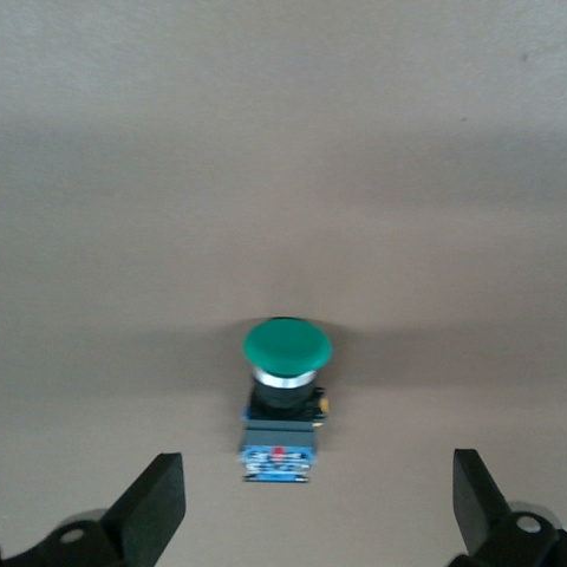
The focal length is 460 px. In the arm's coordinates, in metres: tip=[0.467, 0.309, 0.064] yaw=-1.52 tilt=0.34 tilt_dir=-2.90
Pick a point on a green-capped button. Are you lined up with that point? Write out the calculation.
Green-capped button: at (287, 347)
Where the gripper would land: (319, 381)
Offset right in the image ≈ -0.013 m
Offset up in the image ≈ 0.018 m
Image right, in the arm's axes = (cos(yaw), sin(yaw)) = (cos(-1.52), sin(-1.52)) = (0.051, -0.999)
Image up, in the arm's axes = (-sin(yaw), cos(yaw)) = (0.999, 0.051)
Move = offset right * image right + offset up * image up = -0.013 * (0.051, -0.999) + 0.018 * (0.999, 0.051) = (0.017, 0.014) m
New position = tip + move = (0.467, 0.309) + (0.017, 0.014) = (0.484, 0.323) m
Distance to move = sqrt(0.017^2 + 0.014^2) = 0.022 m
Lined up (within 0.02 m)? 0.022 >= 0.02, so no
